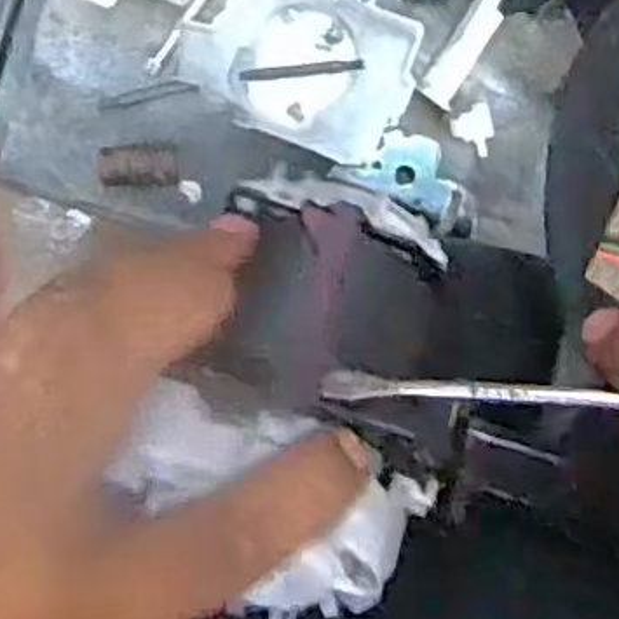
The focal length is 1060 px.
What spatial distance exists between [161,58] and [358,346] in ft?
1.00

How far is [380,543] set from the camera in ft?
0.89

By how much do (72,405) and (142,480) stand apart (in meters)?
0.04

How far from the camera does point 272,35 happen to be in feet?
1.78

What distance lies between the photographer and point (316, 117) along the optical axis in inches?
21.56

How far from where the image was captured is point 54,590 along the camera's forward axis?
23.3cm

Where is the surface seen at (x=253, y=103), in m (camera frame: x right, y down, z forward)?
(-0.029, -0.107, 0.548)

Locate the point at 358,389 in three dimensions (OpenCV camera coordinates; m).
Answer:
(0.012, 0.019, 0.258)

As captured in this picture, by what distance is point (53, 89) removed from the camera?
1.794 feet

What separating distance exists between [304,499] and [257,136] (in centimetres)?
33.6

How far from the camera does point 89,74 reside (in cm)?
54.4

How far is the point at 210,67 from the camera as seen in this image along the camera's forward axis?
1.774 ft

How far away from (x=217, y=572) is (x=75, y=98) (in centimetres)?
36.8

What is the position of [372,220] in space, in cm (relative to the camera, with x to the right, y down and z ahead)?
(1.8, -2.6, 30.0)

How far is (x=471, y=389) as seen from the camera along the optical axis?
0.25 metres

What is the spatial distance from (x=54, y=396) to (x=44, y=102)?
1.183 ft

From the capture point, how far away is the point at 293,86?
1.797 ft
